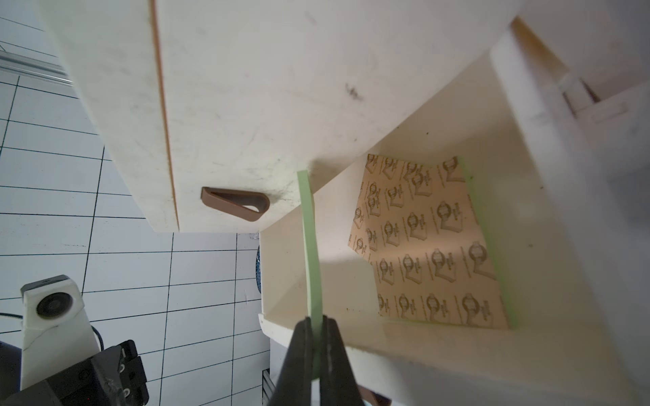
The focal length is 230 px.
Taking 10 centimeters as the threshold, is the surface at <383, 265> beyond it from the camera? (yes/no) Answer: yes
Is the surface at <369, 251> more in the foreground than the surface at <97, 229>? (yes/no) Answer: yes
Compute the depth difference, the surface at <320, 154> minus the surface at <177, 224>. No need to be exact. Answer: approx. -8 centimeters
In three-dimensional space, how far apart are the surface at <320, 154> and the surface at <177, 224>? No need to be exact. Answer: approx. 14 centimeters
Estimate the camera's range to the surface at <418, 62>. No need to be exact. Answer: approx. 6 centimeters
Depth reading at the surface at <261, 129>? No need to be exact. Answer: approx. 8 centimeters
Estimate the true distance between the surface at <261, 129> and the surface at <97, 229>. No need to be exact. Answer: approx. 72 centimeters
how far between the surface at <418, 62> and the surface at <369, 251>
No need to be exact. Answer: approx. 13 centimeters
